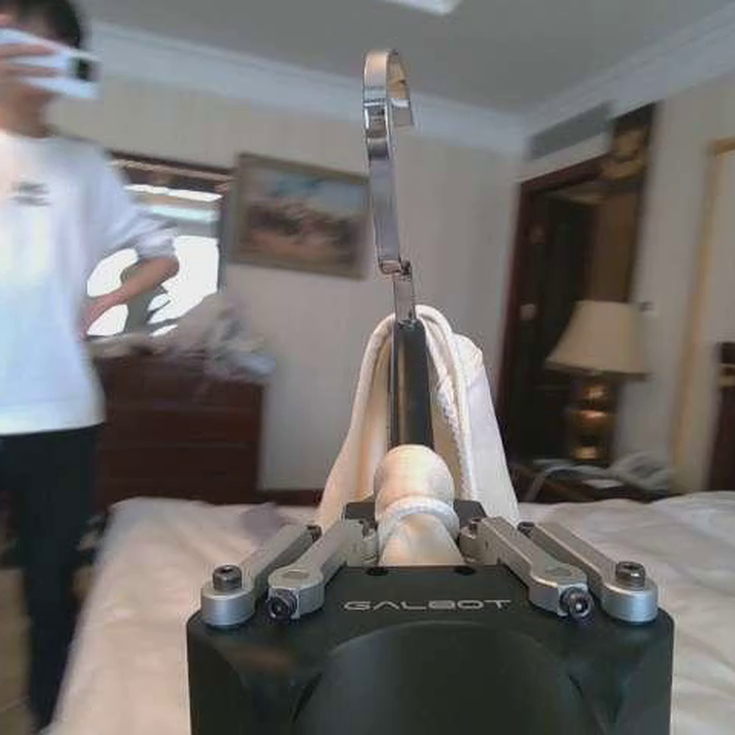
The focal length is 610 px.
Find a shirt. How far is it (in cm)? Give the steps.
Pixel: (31, 210)
Opposite edges: (23, 136), (36, 431)
Apparent size = sqrt((36 - 23)^2 + (431 - 136)^2) = 295 px
True size: about 59.0 cm
Distance from the camera = focal length * true size / apparent size = 610 * 59.0 / 295 = 122.0 cm
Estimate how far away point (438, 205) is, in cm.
370.5
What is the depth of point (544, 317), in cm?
378.0
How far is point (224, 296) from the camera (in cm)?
305.0
